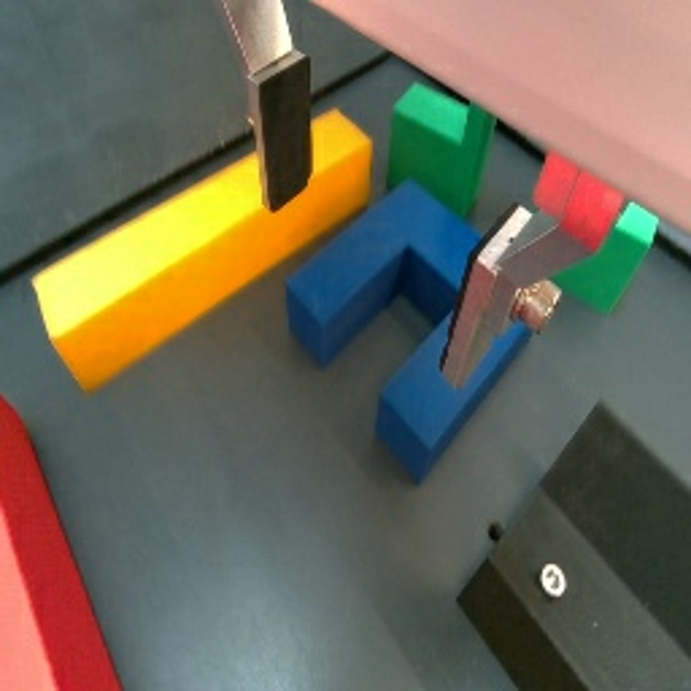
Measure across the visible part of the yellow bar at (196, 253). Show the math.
True size ≈ 19.6 cm
Edge pixels: (51, 340), (371, 149)
Size in pixels = √((371 - 51)² + (340 - 149)²) = 373 px
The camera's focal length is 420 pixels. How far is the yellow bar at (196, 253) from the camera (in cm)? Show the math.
Depth = focal length × true size / size in pixels = 420 × 19.6 / 373 = 22.1 cm
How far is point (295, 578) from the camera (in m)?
0.18
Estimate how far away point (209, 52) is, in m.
0.30
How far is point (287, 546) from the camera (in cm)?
19.1
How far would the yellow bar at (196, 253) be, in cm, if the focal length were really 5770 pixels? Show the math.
Depth = focal length × true size / size in pixels = 5770 × 19.6 / 373 = 303.2 cm
